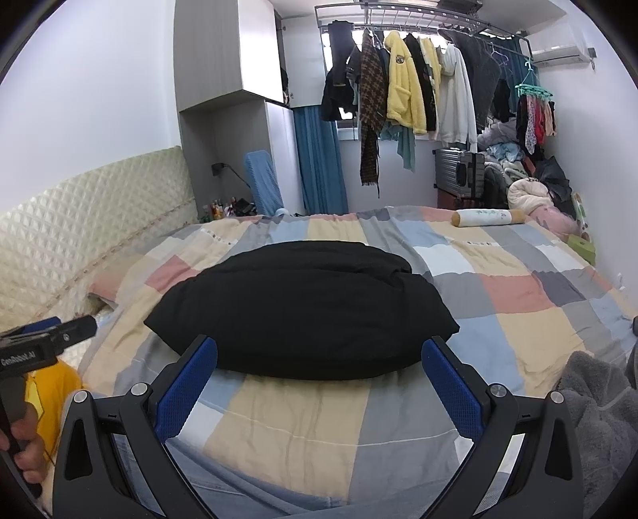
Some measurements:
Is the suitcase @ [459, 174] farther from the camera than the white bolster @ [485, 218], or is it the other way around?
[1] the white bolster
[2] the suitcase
[2]
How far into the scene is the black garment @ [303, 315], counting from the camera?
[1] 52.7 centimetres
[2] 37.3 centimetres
[2]
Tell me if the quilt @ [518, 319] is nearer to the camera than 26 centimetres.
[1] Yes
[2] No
[2]
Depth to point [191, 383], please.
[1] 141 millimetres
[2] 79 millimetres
[2]
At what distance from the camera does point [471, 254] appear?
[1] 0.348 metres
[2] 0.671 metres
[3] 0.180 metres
[2]
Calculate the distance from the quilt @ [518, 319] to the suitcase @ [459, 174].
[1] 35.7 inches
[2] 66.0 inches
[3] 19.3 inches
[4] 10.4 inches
[2]
